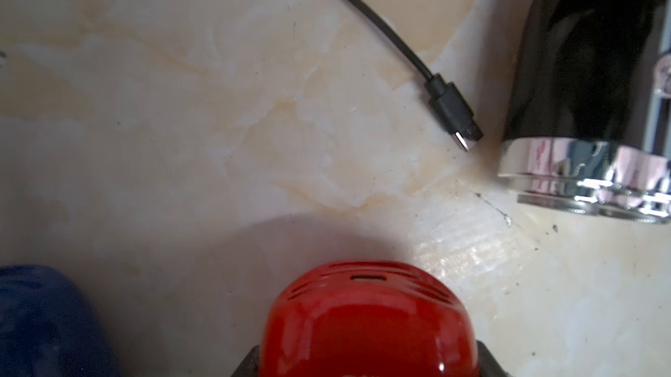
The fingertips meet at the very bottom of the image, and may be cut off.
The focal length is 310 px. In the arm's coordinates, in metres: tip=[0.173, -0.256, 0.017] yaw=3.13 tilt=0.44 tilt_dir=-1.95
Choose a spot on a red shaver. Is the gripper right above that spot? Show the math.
Red shaver: at (367, 319)
Going straight down, the gripper lands at: (359, 367)
Gap right in the picture ~ -0.004 m
Gap up in the picture ~ 0.028 m
Picture right, in the arm's axes = (cos(yaw), sin(yaw)) = (cos(3.13), sin(3.13)) = (-1.000, 0.012)
Picture up, in the arm's axes = (-sin(yaw), cos(yaw)) = (-0.012, -1.000)
Move = gap right * picture right + gap up * picture up = -0.004 * (-1.000, 0.012) + 0.028 * (-0.012, -1.000) = (0.004, -0.028) m
Goal = tip + move = (0.173, -0.256) + (0.004, -0.028) = (0.177, -0.284) m
Distance to move = sqrt(0.004**2 + (-0.028)**2) = 0.028 m
Lined up (within 0.02 m)? 0.028 >= 0.02, so no
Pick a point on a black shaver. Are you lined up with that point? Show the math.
Black shaver: at (615, 69)
Going straight down, the gripper lands at: (359, 367)
Gap right in the picture ~ 0.059 m
Gap up in the picture ~ 0.080 m
Picture right, in the arm's axes = (cos(yaw), sin(yaw)) = (cos(3.13), sin(3.13)) = (-1.000, 0.012)
Picture up, in the arm's axes = (-sin(yaw), cos(yaw)) = (-0.012, -1.000)
Move = gap right * picture right + gap up * picture up = 0.059 * (-1.000, 0.012) + 0.080 * (-0.012, -1.000) = (-0.060, -0.079) m
Goal = tip + move = (0.173, -0.256) + (-0.060, -0.079) = (0.113, -0.335) m
Distance to move = sqrt((-0.060)**2 + (-0.079)**2) = 0.099 m
Lined up (within 0.02 m)? 0.099 >= 0.02, so no
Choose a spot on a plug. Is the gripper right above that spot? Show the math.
Plug: at (451, 110)
Going straight down, the gripper lands at: (359, 367)
Gap right in the picture ~ 0.029 m
Gap up in the picture ~ 0.073 m
Picture right, in the arm's axes = (cos(yaw), sin(yaw)) = (cos(3.13), sin(3.13)) = (-1.000, 0.012)
Picture up, in the arm's axes = (-sin(yaw), cos(yaw)) = (-0.012, -1.000)
Move = gap right * picture right + gap up * picture up = 0.029 * (-1.000, 0.012) + 0.073 * (-0.012, -1.000) = (-0.030, -0.073) m
Goal = tip + move = (0.173, -0.256) + (-0.030, -0.073) = (0.143, -0.329) m
Distance to move = sqrt((-0.030)**2 + (-0.073)**2) = 0.079 m
Lined up (within 0.02 m)? 0.079 >= 0.02, so no
